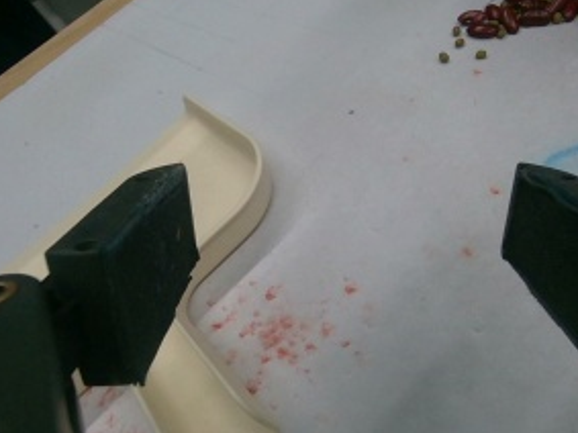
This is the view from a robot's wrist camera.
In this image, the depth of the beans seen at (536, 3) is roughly 21.4 cm.
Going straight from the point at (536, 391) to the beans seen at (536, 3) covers 19.0 cm.
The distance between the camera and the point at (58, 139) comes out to 30.1 cm.
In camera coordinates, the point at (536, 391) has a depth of 12.5 cm.
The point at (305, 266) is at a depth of 17.9 cm.
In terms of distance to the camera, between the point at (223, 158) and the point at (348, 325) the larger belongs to the point at (223, 158).
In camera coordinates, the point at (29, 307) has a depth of 7.1 cm.
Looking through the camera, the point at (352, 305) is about 16.2 cm away.
